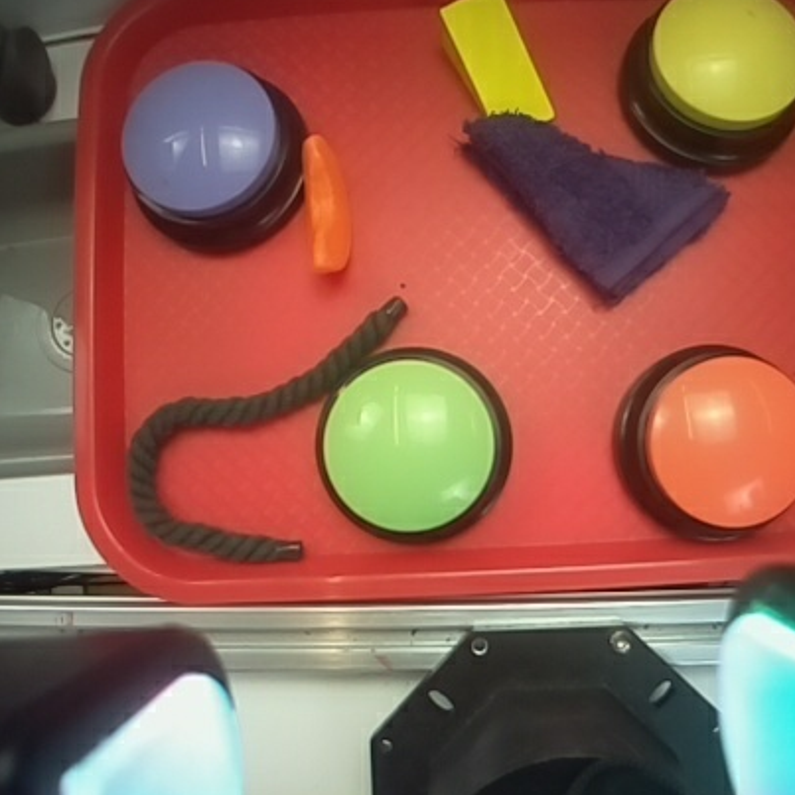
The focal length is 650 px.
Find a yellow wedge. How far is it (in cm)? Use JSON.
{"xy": [494, 54], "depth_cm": 29.4}
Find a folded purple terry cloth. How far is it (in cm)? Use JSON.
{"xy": [602, 204], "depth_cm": 28.6}
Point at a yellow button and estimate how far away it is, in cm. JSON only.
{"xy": [728, 58], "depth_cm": 27.6}
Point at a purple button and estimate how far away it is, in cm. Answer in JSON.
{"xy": [204, 143], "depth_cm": 27.9}
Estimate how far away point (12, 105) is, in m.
0.309
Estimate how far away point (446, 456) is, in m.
0.271
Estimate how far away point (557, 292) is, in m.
0.306
